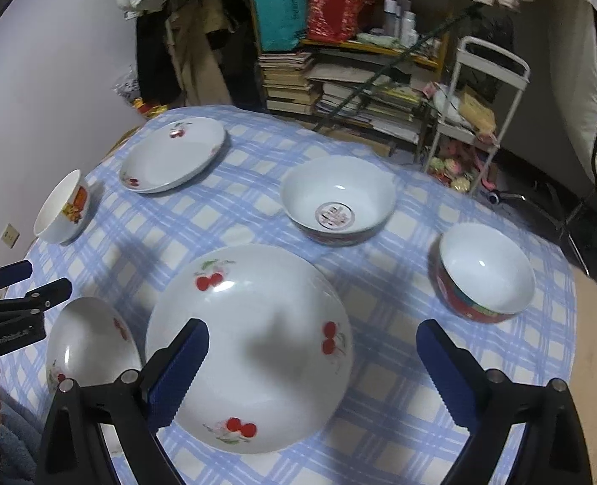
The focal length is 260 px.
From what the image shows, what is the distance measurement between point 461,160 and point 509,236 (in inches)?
27.26

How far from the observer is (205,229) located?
0.284 metres

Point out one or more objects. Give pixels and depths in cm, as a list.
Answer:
- big cherry plate (248,348): 21.8 cm
- red-sided bowl (485,272): 23.6 cm

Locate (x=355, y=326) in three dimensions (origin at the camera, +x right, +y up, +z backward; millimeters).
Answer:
(51, -75, -222)

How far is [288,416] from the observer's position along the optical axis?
0.181m

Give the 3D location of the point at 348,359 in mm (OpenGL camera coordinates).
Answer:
(38, -90, -183)

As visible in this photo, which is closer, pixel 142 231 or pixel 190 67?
pixel 142 231

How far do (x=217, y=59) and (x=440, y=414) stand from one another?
49.76 inches

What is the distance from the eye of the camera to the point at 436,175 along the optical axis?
0.785 m

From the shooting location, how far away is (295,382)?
0.200 metres

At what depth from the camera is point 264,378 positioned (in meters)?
0.203

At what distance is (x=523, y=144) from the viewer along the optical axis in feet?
2.587

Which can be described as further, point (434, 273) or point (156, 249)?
point (156, 249)

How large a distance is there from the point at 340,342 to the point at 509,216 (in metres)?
0.976

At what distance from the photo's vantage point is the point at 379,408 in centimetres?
18.0

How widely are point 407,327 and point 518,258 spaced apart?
143mm

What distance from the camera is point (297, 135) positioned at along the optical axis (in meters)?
0.385

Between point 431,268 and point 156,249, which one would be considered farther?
point 156,249
